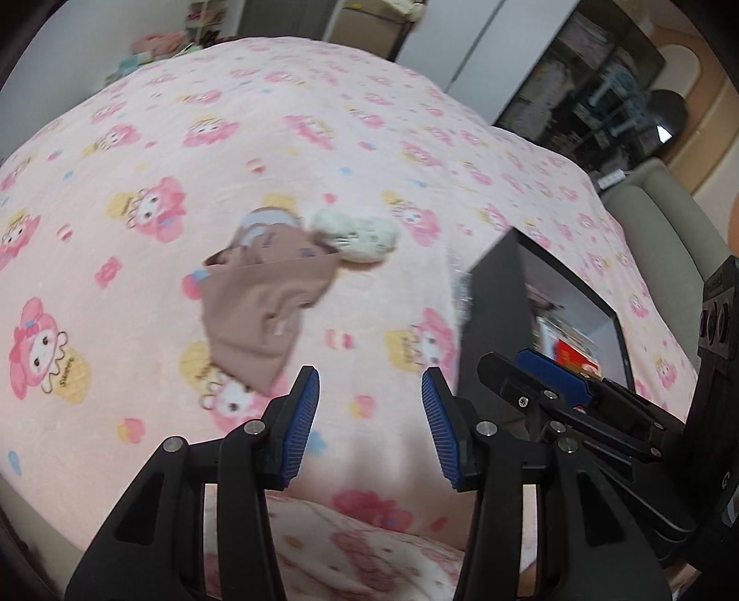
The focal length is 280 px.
1. Checking: how far is the point at (465,444) from my camera right now? Round it.
About 7 centimetres.
2. Measure the point at (397,469) to the pink blanket at (324,116), straight line. Round it.
It comes to 53 centimetres.
3. Estimate depth: the point at (224,260). Round it.
It's roughly 23 centimetres from the lens.
4. How much distance separates the camera from the pink blanket at (324,116)? Round it.
Roughly 43 centimetres.
5. In this image, which is closer: the point at (321,111) or the point at (551,374)?
Should be the point at (551,374).
6. Depth estimate for the point at (374,209), please. Round it.
I'd say 37 centimetres.
7. Find the distance between the point at (397,469) and the camera. Round it.
The camera is 22 centimetres from the point at (397,469).
